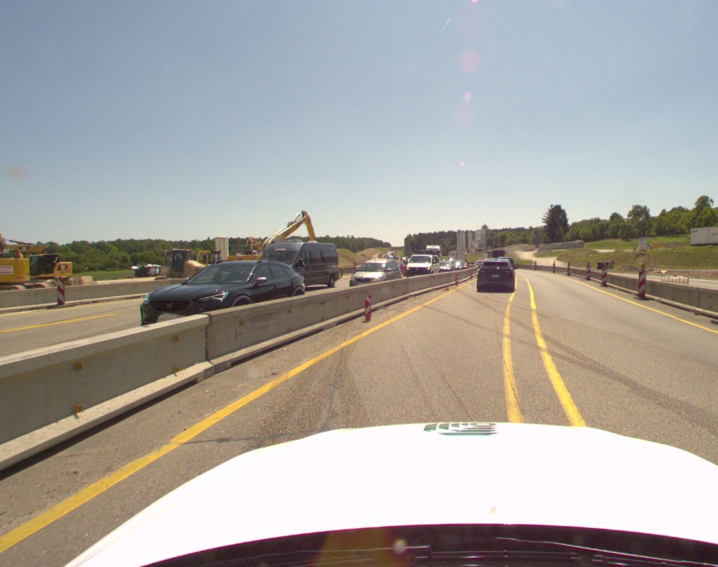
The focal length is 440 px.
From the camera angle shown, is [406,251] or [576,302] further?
[406,251]

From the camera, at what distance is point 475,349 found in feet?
23.6

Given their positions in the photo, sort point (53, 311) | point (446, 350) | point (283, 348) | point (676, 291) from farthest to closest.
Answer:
point (53, 311) → point (676, 291) → point (283, 348) → point (446, 350)

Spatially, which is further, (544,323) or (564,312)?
(564,312)

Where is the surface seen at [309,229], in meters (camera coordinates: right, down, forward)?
(-5.38, -6.34, 54.77)

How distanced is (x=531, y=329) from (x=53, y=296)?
64.2 ft

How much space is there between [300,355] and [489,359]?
9.63ft

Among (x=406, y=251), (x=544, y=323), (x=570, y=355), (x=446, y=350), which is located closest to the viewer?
(x=570, y=355)

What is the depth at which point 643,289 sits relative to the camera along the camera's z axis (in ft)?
53.4

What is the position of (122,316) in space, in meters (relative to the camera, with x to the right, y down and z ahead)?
(-6.93, 0.93, 15.55)

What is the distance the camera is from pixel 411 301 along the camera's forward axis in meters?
16.2

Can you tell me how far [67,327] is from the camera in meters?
13.5

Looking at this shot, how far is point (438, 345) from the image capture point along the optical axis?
771 centimetres

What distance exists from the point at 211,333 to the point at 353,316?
5454 mm

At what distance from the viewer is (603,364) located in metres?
5.78

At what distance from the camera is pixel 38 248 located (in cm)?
4444

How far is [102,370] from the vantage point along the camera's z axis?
4.80 metres

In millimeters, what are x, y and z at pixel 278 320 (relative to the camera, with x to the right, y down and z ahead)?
(-1304, 627, 8370)

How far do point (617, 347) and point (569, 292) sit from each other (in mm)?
13926

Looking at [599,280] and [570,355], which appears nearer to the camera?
[570,355]

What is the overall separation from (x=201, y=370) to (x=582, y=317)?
28.8 feet

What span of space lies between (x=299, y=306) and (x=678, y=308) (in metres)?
11.8

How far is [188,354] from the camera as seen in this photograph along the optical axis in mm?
6174
